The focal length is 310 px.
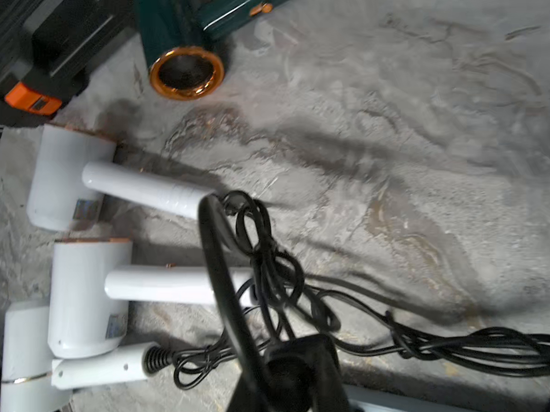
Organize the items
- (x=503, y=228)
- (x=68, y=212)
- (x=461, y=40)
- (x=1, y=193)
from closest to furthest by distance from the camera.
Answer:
(x=503, y=228) < (x=461, y=40) < (x=68, y=212) < (x=1, y=193)

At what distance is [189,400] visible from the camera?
33.2 centimetres

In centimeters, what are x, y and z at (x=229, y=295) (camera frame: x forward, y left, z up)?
(7.6, 1.1, -2.0)

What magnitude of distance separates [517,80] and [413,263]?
15.6 centimetres

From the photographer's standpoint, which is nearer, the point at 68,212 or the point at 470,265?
the point at 470,265

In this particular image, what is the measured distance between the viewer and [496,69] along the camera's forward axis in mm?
235

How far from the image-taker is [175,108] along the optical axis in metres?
0.378

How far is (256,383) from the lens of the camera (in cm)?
7.1

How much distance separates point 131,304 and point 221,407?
6.09 inches

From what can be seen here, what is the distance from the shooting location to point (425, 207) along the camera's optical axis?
250 mm

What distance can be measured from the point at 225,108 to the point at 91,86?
0.236m

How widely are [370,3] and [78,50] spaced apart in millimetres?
351

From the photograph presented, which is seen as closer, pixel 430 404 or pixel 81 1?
pixel 430 404

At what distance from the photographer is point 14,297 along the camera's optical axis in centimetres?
47.9

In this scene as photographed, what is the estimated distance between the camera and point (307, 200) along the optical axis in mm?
295

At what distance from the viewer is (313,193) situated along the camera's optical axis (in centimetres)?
29.3

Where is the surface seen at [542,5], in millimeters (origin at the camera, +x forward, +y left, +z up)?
(225, -209, 146)

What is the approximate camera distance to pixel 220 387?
0.319 m

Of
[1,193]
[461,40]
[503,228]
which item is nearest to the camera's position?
[503,228]

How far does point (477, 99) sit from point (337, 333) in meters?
0.217

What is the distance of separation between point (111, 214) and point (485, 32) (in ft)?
1.438

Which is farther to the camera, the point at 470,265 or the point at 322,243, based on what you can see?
the point at 322,243

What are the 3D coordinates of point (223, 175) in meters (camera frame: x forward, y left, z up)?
(0.339, 0.055, 0.032)
